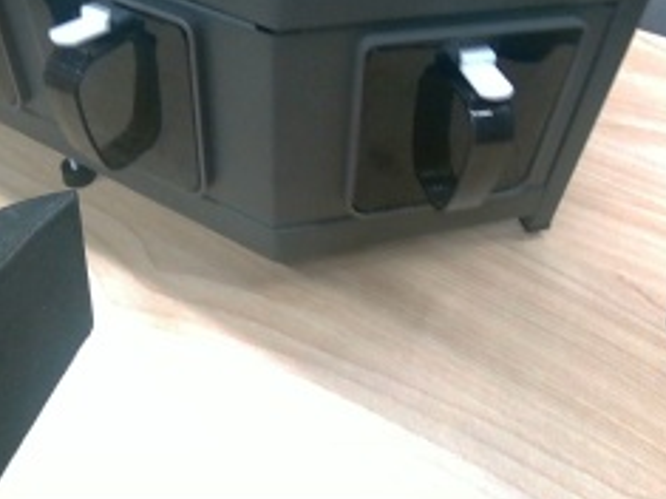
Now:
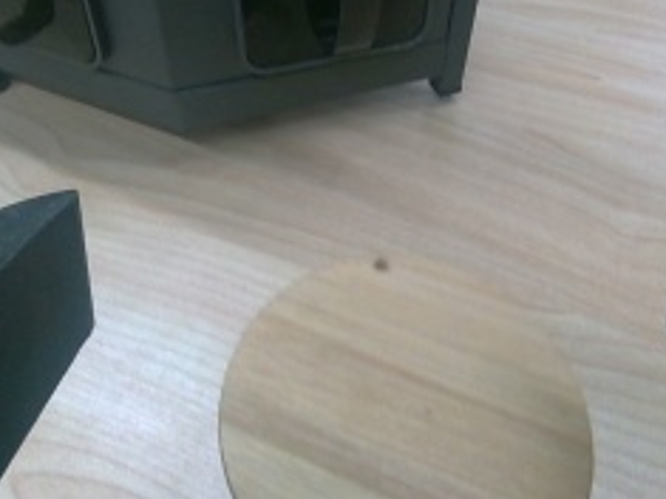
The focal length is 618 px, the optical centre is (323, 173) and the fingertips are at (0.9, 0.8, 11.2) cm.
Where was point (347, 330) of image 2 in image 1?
out of view
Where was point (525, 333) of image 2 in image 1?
out of view
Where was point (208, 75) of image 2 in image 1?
[310, 215]
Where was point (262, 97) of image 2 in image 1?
[357, 232]
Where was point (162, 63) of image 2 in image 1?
[268, 205]
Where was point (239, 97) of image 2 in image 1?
[336, 233]
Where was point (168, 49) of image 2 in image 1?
[276, 194]
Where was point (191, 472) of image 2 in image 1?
out of view
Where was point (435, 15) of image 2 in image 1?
[539, 167]
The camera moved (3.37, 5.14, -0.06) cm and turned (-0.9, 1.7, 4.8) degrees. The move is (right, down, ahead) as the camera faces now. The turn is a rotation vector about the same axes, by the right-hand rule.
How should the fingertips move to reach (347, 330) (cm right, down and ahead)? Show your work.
Same point in image 1: out of view, so can't triangulate
Estimated depth ≈ 11.9 cm
Right of the camera = (x - centre x) × depth / focal length = (347 - 323) × 11.9 / 618 = 0.5 cm
Down from the camera = (y - centre y) × depth / focal length = (330 - 173) × 11.9 / 618 = 3.0 cm
Offset = (right, down, depth) - fingertips = (0.5, 3.0, 11.9) - (0.9, 0.8, 11.2) = (-0.4, 2.2, 0.7) cm
Is that point where the fingertips would close? no
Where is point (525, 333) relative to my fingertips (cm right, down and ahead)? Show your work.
Same point in image 1: out of view, so can't triangulate
Estimated depth ≈ 11.8 cm
Right of the camera = (x - centre x) × depth / focal length = (525 - 323) × 11.8 / 618 = 3.9 cm
Down from the camera = (y - centre y) × depth / focal length = (333 - 173) × 11.8 / 618 = 3.1 cm
Offset = (right, down, depth) - fingertips = (3.9, 3.1, 11.8) - (0.9, 0.8, 11.2) = (3.0, 2.3, 0.6) cm
Is that point where the fingertips would close? no
